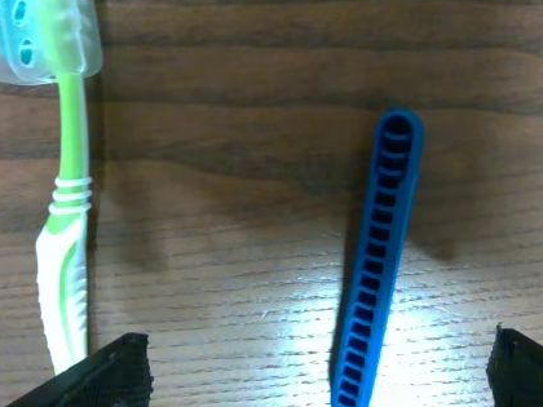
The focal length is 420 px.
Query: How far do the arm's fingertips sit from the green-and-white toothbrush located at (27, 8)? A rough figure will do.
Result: 0.10m
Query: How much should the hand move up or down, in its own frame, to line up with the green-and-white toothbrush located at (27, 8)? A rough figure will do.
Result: 0.07m up
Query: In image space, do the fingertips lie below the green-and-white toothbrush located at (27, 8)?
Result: yes
